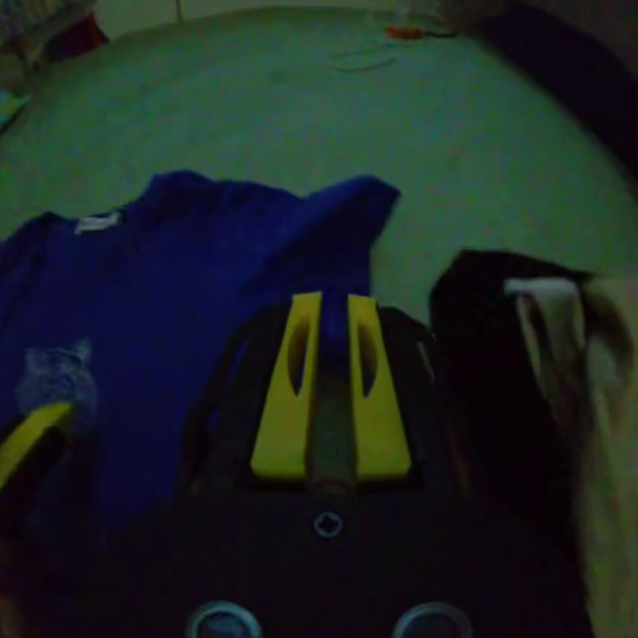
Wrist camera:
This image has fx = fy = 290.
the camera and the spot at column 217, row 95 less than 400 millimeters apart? no
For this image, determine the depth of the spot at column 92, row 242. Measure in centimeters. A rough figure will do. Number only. 47
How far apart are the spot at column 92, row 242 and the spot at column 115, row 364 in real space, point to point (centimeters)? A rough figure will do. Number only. 27
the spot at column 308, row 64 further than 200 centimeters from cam no
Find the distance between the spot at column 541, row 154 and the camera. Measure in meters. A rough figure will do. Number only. 0.63
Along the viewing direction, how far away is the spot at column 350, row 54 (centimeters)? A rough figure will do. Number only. 84
